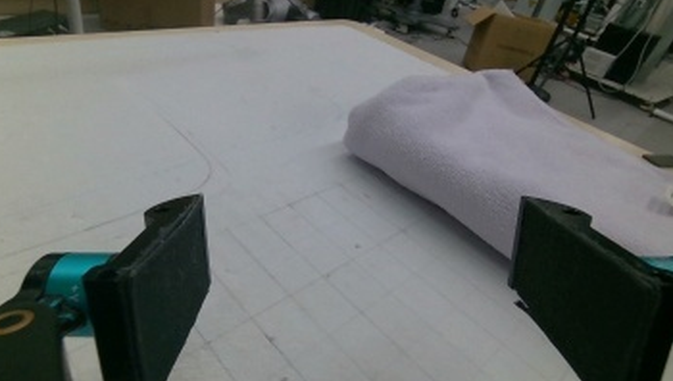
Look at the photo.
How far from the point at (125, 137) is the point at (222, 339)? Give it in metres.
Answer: That's roughly 0.151 m.
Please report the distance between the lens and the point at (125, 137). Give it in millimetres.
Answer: It's roughly 240 mm from the lens.
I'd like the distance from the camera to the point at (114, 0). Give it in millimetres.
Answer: About 1975 mm from the camera.
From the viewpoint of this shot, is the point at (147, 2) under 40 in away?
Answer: No
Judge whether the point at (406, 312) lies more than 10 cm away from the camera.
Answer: Yes
